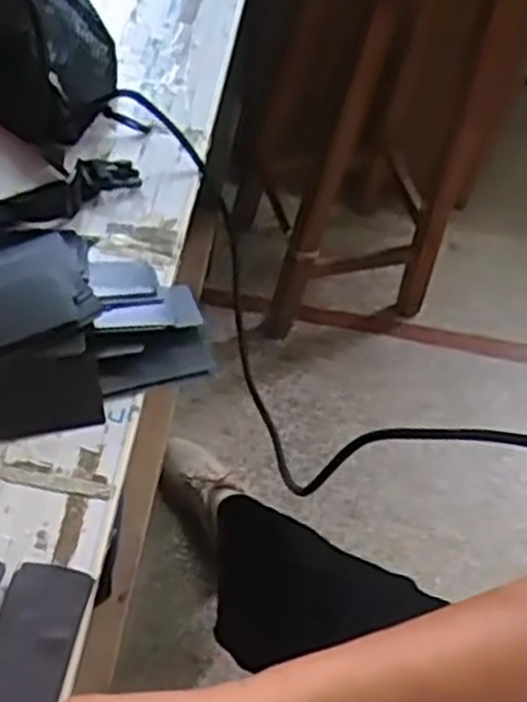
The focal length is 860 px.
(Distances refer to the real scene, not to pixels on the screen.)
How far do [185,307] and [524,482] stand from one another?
1056 mm

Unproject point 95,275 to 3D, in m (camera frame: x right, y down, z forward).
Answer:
(-0.116, -0.050, 0.597)

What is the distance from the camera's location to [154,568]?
1.295 meters

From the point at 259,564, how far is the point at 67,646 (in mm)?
439

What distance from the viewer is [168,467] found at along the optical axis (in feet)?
4.463

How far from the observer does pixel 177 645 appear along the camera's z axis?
1226 mm

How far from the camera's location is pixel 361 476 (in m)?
1.460

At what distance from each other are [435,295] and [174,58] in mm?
1055

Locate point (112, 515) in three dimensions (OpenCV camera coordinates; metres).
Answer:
(-0.089, 0.098, 0.496)

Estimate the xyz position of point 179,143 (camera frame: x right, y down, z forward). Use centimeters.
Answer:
(-6.6, -15.1, 68.6)

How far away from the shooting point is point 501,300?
1.813 meters

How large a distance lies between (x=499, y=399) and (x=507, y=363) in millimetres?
68

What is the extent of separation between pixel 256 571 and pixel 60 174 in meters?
0.431

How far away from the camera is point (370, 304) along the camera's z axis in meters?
1.705

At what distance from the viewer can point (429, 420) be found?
1608mm

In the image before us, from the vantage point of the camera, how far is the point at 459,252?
1827 millimetres

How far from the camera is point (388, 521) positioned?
4.681 ft
